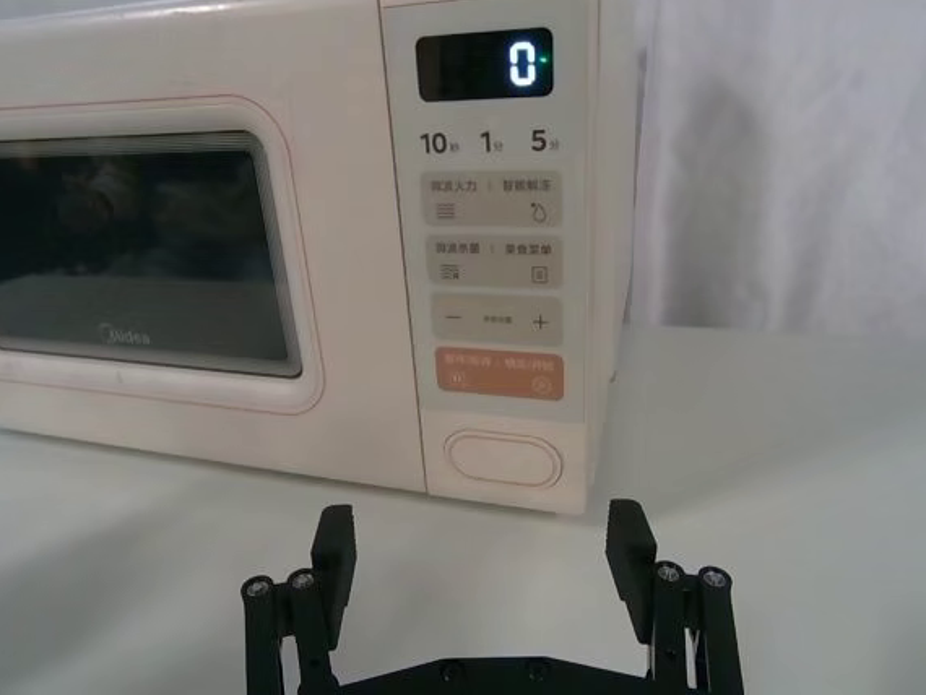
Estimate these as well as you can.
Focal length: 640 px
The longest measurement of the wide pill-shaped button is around 5.7 cm.
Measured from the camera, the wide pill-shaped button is 30.6 cm away.
